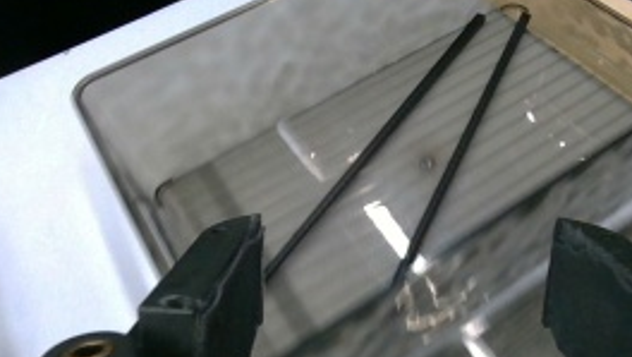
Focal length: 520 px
### Could you figure out which of the spot at pixel (15, 104) and the spot at pixel (302, 101) is farther away? Tell me briefly.
The spot at pixel (15, 104) is further.

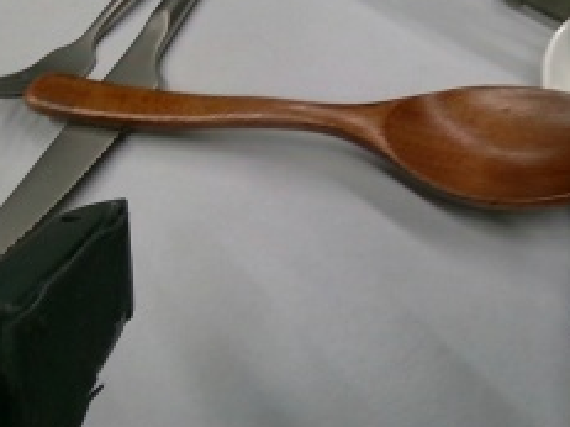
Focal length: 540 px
### Could you figure out which of the spot at pixel (317, 339) and the spot at pixel (272, 213) is farther away? Tell me briefly.
The spot at pixel (272, 213) is further.

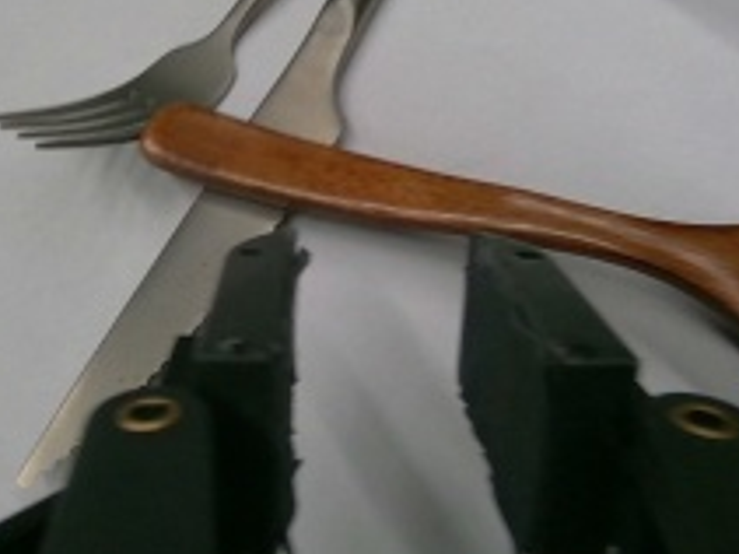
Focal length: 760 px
### Could you figure out which of the spot at pixel (82, 271) and the spot at pixel (288, 33) is farther away? Tell me briefly.
The spot at pixel (288, 33) is further.

